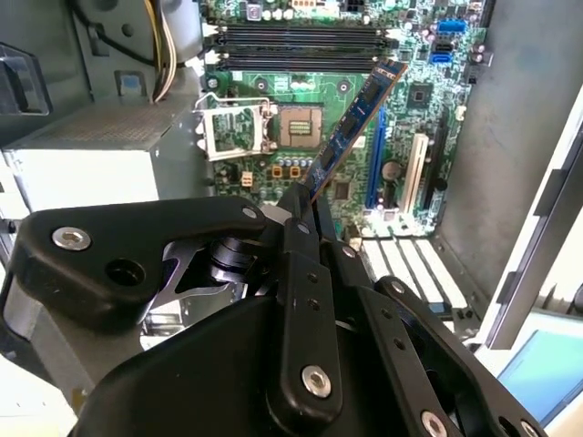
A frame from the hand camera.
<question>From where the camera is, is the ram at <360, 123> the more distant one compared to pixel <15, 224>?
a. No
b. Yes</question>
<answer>a.</answer>
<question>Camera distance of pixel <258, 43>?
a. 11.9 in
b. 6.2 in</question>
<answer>a.</answer>
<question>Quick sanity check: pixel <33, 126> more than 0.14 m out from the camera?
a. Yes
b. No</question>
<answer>a.</answer>
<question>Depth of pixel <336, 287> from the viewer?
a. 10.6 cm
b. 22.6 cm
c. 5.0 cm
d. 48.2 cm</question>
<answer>a.</answer>
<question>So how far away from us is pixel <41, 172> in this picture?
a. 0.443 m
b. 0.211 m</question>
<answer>b.</answer>
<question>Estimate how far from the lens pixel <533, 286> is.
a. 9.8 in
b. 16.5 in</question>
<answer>a.</answer>
